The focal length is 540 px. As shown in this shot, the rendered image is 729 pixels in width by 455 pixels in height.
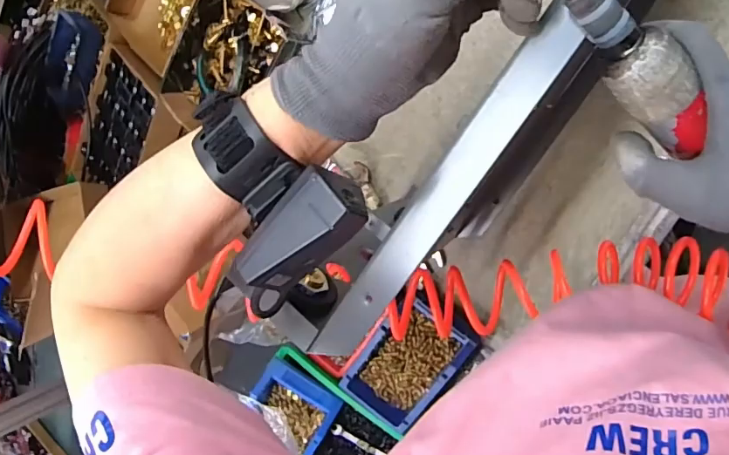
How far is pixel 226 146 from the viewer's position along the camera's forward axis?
0.796ft

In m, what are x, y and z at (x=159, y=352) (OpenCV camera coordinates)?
(-0.114, 0.071, 0.275)

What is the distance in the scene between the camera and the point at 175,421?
0.741ft

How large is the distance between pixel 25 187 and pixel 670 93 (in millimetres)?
957

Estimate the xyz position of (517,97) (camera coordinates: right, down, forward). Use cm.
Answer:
(7.4, -6.4, 24.9)

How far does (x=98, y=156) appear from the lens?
2.627 ft

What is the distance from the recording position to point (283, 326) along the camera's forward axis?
1.147 ft

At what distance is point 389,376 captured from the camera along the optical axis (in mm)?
650

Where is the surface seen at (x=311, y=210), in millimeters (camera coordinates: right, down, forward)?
(-24, -7, 238)

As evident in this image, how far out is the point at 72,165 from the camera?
0.81 m

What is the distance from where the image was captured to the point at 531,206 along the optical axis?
572mm

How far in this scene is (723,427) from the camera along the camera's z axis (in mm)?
211

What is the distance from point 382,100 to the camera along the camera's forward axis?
9.36 inches
